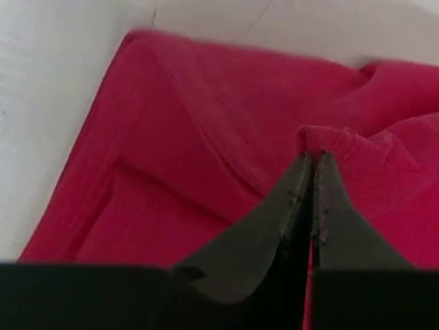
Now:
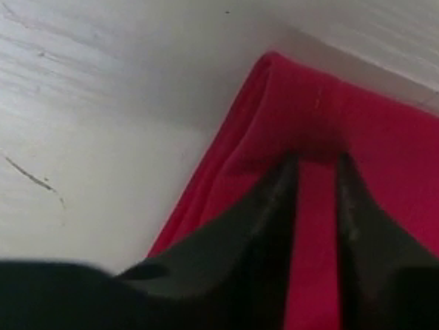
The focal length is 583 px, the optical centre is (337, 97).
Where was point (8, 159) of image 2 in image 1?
out of view
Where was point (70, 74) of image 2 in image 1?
[10, 16]
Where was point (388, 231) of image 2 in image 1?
on the gripper
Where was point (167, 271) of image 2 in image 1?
on the gripper
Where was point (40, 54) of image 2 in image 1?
out of view
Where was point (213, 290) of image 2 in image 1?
on the gripper
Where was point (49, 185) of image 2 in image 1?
out of view
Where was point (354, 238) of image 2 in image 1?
on the gripper
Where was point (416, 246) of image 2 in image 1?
on the gripper
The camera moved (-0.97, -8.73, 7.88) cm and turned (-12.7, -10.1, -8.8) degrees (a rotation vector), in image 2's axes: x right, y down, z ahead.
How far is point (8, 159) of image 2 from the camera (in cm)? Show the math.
In image 1: out of view, so can't triangulate
Estimated depth ≈ 14.3 cm
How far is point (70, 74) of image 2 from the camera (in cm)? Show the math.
In image 1: (10, 16)
Lens distortion: small
With the camera's turn undone = (10, 16) rotated by (12.7, 10.1, 8.8) degrees = (143, -152)
Shift in y = -152 − 74 = -226 px
Pixels from centre = -152 − 97 = -249 px
Depth = (focal length × move down − pixels from centre × move ahead) / shift = (583 × (-8.73) − (-249) × 7.88) / (-226) = (-5089.59 − (-1962.12)) / (-226) = -3127.47 / (-226) = 13.8 cm
